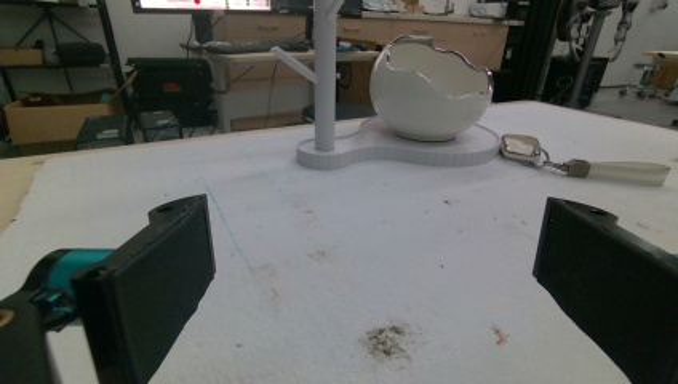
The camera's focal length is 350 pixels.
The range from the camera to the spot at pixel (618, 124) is 0.561 metres.
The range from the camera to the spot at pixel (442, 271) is 0.210 metres.
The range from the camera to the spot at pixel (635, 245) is 0.067 metres.
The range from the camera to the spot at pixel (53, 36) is 2.344 metres.
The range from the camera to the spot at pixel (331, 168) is 0.347 metres.
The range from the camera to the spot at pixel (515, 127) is 0.520 metres.
